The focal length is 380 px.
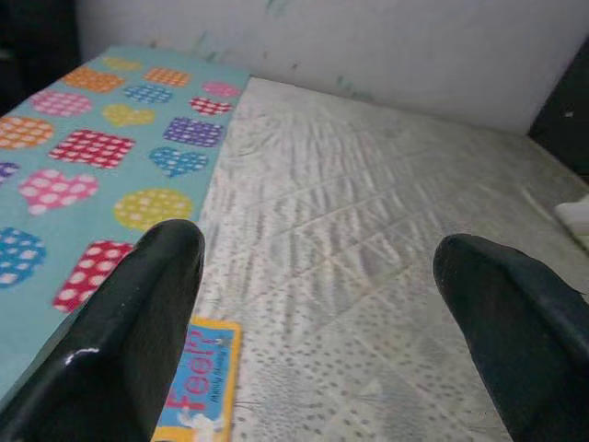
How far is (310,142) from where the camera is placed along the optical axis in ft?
3.404

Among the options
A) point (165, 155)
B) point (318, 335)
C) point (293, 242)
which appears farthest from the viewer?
point (165, 155)

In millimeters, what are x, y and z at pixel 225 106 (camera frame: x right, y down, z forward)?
(-220, -339, 1095)

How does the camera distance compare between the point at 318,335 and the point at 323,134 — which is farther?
the point at 323,134

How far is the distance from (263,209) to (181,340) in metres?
0.654

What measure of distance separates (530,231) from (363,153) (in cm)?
46.9

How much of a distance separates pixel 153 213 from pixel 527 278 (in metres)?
0.659

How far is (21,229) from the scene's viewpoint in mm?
558

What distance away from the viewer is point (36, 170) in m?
0.676

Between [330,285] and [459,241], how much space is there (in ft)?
1.736

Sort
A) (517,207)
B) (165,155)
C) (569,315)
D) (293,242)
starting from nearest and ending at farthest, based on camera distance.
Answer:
(569,315), (293,242), (165,155), (517,207)

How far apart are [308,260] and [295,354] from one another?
190 millimetres

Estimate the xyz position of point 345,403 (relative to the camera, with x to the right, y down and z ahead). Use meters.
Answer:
(0.055, 0.224, 0.457)

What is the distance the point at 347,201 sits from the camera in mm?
830

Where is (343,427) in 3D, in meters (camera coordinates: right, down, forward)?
(0.050, 0.241, 0.433)

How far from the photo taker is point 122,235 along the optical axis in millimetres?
596

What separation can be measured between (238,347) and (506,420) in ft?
1.462

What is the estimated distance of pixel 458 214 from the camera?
90.6 cm

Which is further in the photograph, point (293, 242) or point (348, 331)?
point (293, 242)

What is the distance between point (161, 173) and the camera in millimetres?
759

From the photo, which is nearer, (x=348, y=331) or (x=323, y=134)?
(x=348, y=331)

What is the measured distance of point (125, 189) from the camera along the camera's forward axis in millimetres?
693

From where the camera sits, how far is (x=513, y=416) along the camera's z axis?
71 mm
